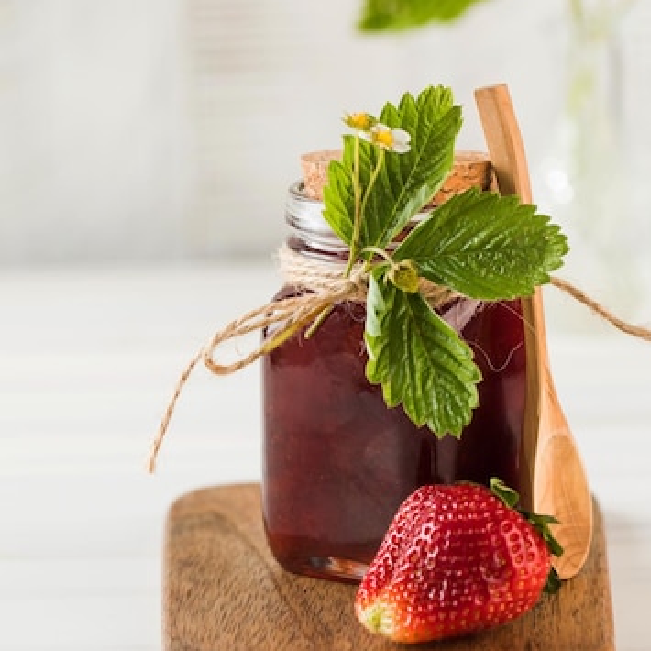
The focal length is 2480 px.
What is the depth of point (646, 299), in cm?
100.6
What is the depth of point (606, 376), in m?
0.93
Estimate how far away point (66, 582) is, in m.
0.70
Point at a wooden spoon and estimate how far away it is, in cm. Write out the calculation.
Location: (541, 408)
Opposite edges: (497, 85), (571, 576)
Span in pixels = √((571 - 497)² + (576 - 85)²) = 497 px
Physical span ≈ 13.7 cm
Distance = focal length · physical span / span in pixels = 2480 · 13.7 / 497 = 68.4 cm
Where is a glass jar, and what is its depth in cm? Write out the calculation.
Location: (356, 426)
Opposite edges: (297, 573), (455, 297)
Span in pixels = √((455 - 297)² + (573 - 297)²) = 318 px
Physical span ≈ 8.6 cm
Distance = focal length · physical span / span in pixels = 2480 · 8.6 / 318 = 67.1 cm
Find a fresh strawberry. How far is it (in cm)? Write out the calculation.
Location: (455, 563)
Opposite edges: (356, 611), (552, 519)
Span in pixels = √((552 - 356)² + (611 - 519)²) = 217 px
Physical span ≈ 5.5 cm
Distance = focal length · physical span / span in pixels = 2480 · 5.5 / 217 = 62.9 cm
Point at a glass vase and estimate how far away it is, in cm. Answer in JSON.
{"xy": [602, 169], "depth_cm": 98.8}
